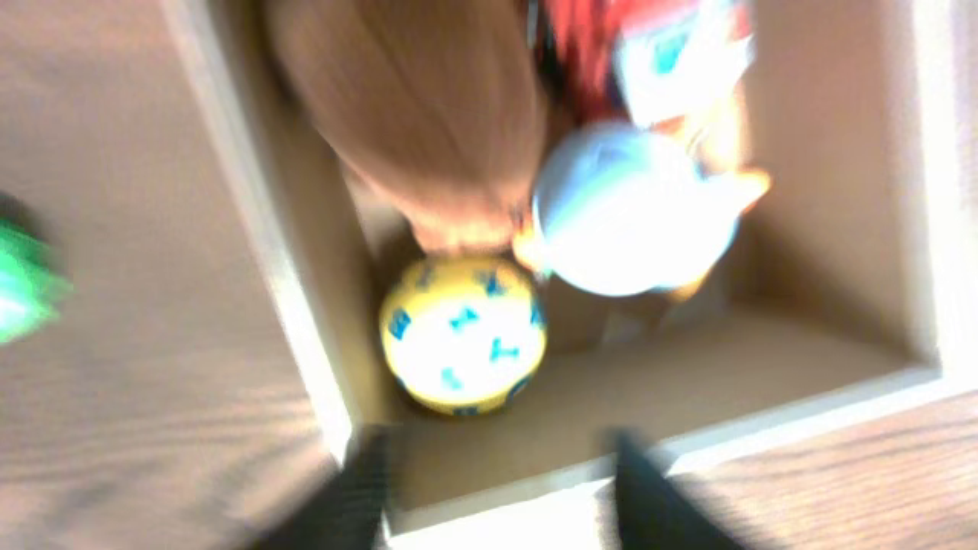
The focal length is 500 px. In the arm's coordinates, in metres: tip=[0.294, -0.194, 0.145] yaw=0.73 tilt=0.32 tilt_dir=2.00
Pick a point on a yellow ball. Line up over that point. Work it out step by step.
Yellow ball: at (463, 327)
Where the gripper would land: (468, 335)
Error right in the image ~ -0.002 m
Error up in the image ~ 0.003 m
Image right, in the arm's axes = (cos(yaw), sin(yaw)) = (cos(0.73), sin(0.73)) = (0.745, 0.667)
Image up, in the arm's axes = (-sin(yaw), cos(yaw)) = (-0.667, 0.745)
Move = error right * image right + error up * image up = -0.002 * (0.745, 0.667) + 0.003 * (-0.667, 0.745) = (-0.003, 0.001) m
New position = tip + move = (0.294, -0.194) + (-0.003, 0.001) = (0.291, -0.193) m
Distance to move = sqrt((-0.003)**2 + 0.001**2) = 0.003 m
Lined up to begin with (within 0.02 m)? 0.003 < 0.02, so yes
